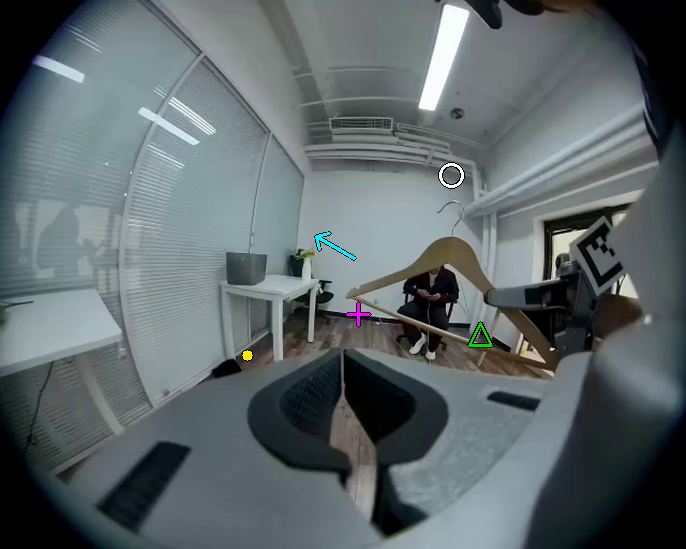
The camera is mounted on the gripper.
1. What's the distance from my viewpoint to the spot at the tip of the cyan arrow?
About 2.78 metres
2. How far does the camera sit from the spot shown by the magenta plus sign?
About 2.74 metres
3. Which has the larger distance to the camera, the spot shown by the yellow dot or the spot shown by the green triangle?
The spot shown by the green triangle
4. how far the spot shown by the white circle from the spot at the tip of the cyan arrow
About 2.83 metres
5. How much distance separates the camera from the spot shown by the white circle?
About 2.46 metres
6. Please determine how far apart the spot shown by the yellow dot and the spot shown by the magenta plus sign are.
About 1.84 metres
